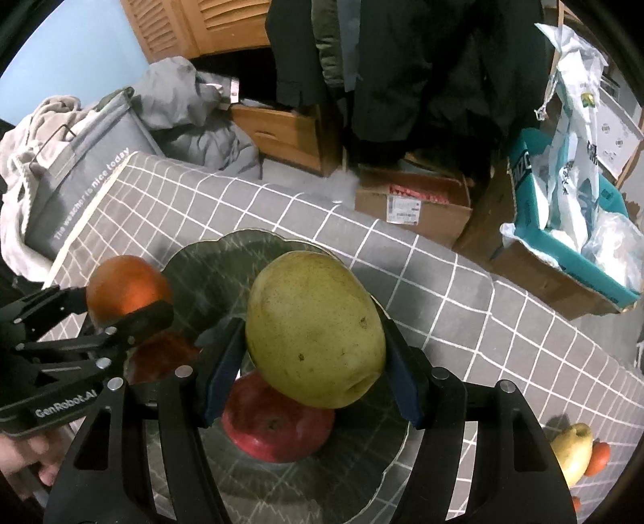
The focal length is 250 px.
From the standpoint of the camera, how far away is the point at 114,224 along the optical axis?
0.953 ft

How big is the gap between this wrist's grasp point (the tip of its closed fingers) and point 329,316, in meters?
0.049

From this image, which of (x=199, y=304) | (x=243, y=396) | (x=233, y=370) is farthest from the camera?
(x=199, y=304)

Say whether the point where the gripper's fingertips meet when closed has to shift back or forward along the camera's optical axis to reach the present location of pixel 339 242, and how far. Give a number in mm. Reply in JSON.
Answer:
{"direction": "forward", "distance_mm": 83}

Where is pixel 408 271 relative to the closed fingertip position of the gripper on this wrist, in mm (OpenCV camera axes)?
(77, -28, 60)

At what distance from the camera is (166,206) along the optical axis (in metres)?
0.282

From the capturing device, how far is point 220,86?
560mm

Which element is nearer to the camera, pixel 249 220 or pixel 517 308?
pixel 517 308

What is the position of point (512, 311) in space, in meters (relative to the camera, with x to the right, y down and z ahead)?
(0.169, 0.043, 0.154)

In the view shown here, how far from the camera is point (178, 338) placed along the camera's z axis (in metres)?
0.194

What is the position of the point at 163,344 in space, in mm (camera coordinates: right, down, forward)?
(-124, 69, 173)

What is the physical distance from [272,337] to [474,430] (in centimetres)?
17.6

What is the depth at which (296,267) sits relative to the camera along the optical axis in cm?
9.4

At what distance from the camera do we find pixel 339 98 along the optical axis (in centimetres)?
38.9

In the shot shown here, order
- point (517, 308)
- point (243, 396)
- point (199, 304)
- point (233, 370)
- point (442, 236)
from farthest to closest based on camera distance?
1. point (442, 236)
2. point (199, 304)
3. point (517, 308)
4. point (243, 396)
5. point (233, 370)

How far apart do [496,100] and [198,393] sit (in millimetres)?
468

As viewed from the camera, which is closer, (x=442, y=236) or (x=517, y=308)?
(x=517, y=308)

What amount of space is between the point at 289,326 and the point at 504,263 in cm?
37.6

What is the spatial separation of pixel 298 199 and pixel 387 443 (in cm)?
22.4

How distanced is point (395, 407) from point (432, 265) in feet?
0.376

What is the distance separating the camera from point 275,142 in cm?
70.1

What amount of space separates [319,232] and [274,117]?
0.558m

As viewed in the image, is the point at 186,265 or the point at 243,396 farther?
the point at 186,265

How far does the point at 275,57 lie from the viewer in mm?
351

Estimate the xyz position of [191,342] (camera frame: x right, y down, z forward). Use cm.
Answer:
(-11.6, 7.8, 21.0)

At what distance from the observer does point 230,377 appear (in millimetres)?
84

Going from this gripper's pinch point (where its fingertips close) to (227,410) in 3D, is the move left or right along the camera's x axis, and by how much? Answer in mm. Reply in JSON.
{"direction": "left", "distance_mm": 51}
